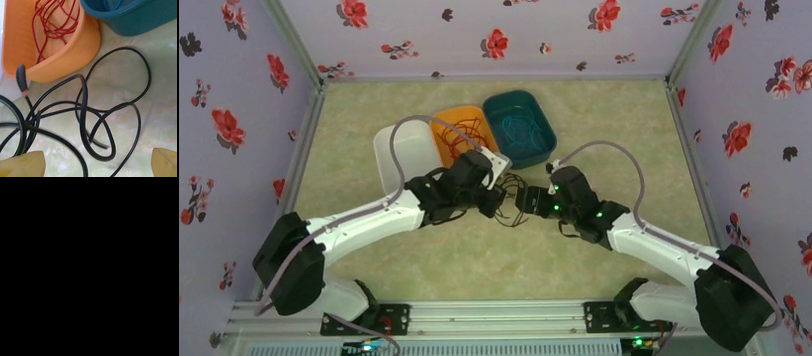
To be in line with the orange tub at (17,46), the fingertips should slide 6 inches to the left.
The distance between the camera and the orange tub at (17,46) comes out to 11 inches.
